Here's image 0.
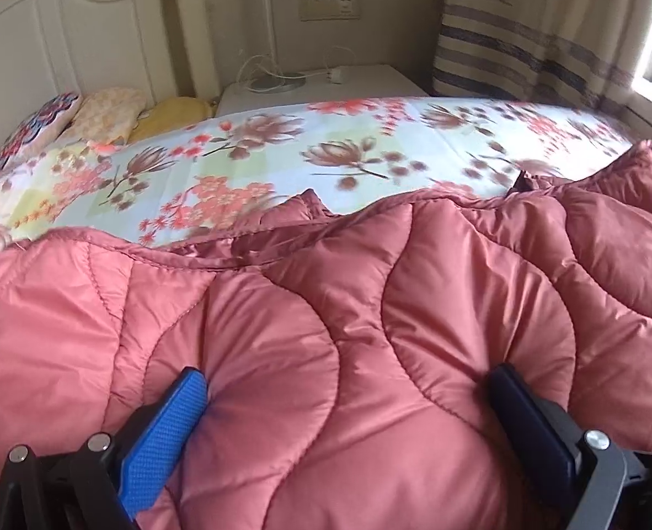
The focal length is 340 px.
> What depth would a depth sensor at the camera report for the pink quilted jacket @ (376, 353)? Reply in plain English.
The pink quilted jacket @ (376, 353) sits about 10.0 cm away.
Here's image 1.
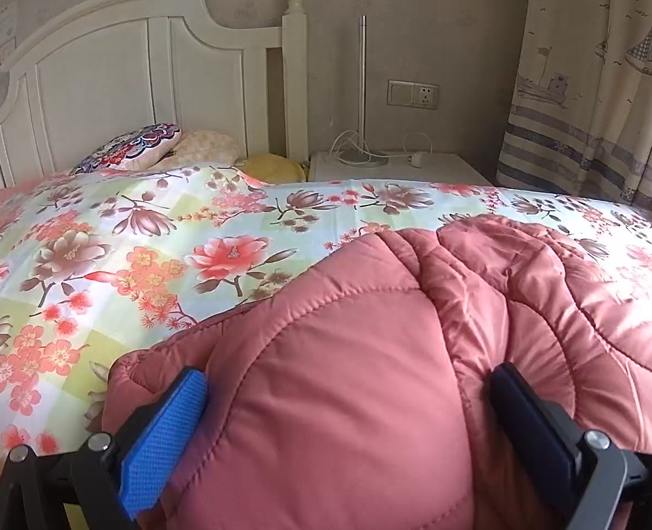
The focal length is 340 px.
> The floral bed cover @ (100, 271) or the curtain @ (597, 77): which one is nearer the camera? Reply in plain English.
It looks like the floral bed cover is nearer.
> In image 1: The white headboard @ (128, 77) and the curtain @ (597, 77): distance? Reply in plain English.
Looks like 137.2 cm.
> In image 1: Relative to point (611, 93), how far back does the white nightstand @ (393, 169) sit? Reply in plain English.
About 44.3 cm further away.
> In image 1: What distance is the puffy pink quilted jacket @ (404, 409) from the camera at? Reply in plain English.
8.6 cm or so.
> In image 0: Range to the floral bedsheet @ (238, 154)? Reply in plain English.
The depth is 28.5 cm.
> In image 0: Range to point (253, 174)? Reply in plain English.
I'd estimate 26.2 cm.
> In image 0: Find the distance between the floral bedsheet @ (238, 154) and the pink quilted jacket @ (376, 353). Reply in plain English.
Roughly 24.1 cm in a straight line.
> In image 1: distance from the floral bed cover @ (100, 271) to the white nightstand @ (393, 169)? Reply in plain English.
approx 84.0 cm
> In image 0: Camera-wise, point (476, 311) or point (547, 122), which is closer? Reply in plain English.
Point (476, 311) is nearer.
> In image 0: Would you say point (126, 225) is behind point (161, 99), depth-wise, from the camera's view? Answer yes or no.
No.
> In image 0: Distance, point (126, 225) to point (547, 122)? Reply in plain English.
Straight line: 46.0 cm.
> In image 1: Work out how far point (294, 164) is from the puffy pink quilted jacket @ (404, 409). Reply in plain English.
Looks like 98.4 cm.
